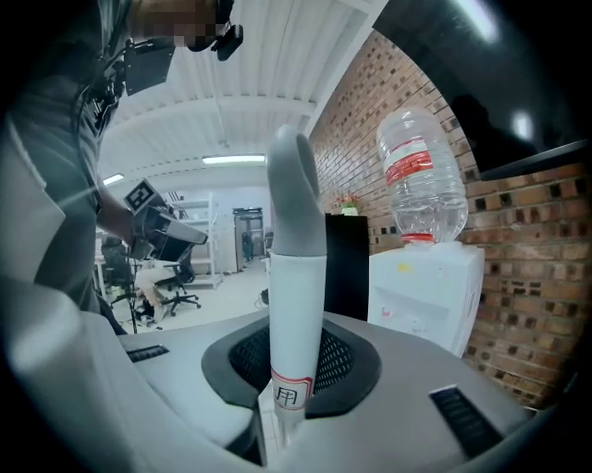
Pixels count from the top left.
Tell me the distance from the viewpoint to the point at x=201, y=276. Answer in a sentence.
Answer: From where the picture was taken, the point at x=201, y=276 is about 3.42m away.
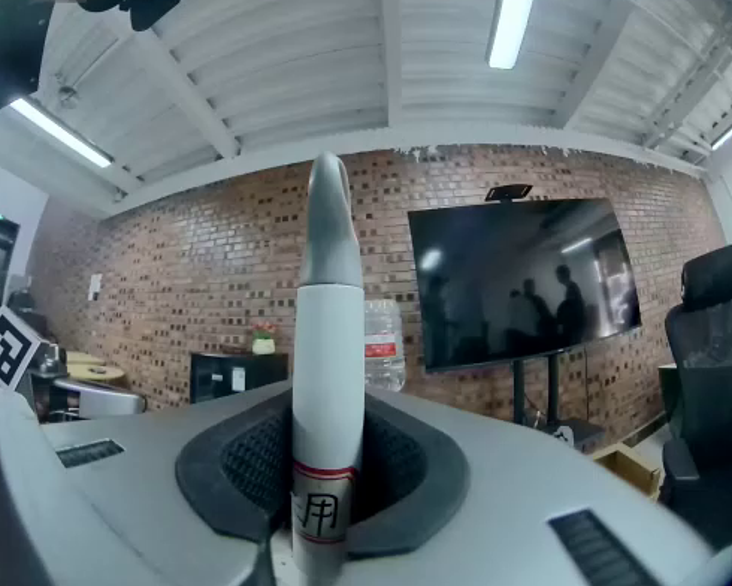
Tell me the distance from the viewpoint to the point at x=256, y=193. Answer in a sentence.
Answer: From where the picture was taken, the point at x=256, y=193 is about 1.60m away.
